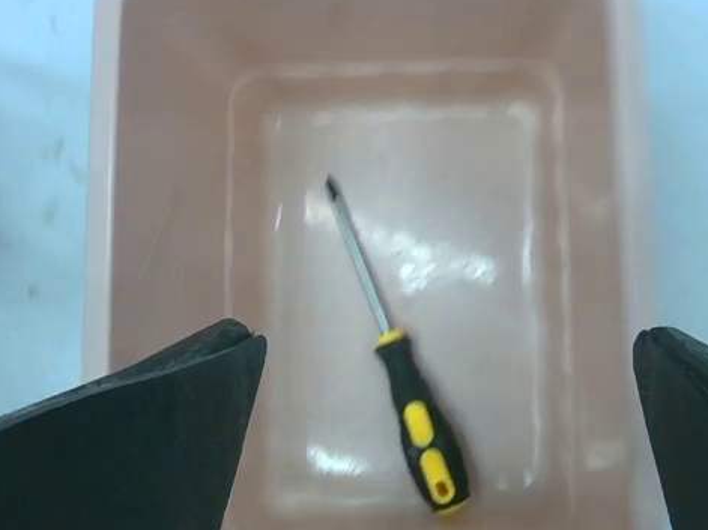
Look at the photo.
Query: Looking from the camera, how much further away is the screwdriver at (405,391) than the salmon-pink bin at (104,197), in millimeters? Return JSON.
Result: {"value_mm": 95}
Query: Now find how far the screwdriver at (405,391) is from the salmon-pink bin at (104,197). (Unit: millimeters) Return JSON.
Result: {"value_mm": 183}
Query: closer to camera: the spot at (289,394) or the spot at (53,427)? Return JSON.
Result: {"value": "spot at (53,427)"}
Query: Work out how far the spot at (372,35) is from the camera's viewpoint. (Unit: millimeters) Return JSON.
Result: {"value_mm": 329}
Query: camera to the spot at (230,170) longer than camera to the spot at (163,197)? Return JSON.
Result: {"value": true}
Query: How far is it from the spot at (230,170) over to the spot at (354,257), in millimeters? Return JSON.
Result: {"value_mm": 84}
